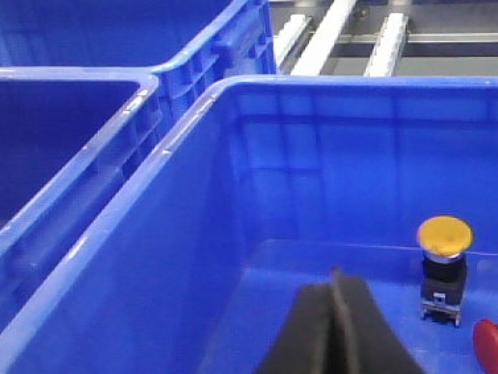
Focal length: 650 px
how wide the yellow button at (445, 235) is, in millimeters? Around 39 mm across.
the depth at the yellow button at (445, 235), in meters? That's 0.461 m.
